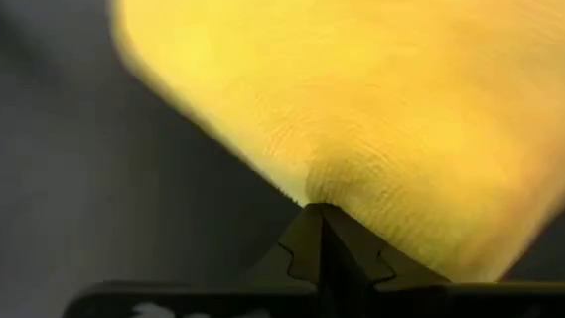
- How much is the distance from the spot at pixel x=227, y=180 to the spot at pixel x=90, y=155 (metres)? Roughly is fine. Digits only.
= 0.07
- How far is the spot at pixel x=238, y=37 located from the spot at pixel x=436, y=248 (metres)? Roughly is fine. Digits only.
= 0.10
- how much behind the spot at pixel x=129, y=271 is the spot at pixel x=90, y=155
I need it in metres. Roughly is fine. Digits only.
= 0.02
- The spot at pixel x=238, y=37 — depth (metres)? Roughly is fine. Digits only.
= 0.13
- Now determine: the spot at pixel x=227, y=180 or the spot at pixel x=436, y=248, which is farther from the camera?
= spot at pixel x=227, y=180
